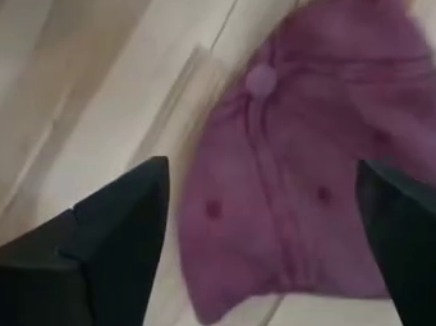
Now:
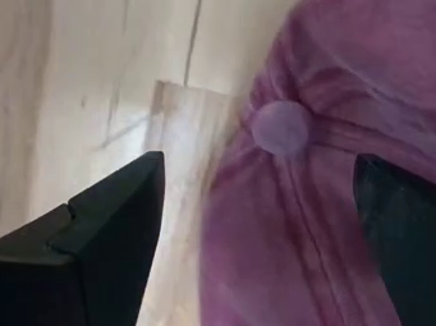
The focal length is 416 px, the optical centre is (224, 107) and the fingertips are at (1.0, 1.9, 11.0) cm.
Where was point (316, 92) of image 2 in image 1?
[284, 66]
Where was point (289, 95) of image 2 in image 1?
[269, 62]
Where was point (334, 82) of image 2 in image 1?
[294, 62]
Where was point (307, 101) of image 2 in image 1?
[277, 69]
